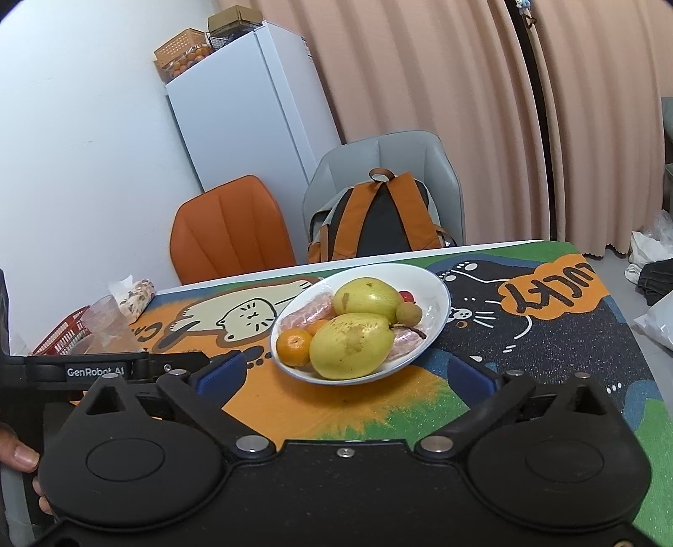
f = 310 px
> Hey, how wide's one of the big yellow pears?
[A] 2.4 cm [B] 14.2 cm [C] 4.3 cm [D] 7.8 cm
D
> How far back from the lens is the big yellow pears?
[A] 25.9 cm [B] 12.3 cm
A
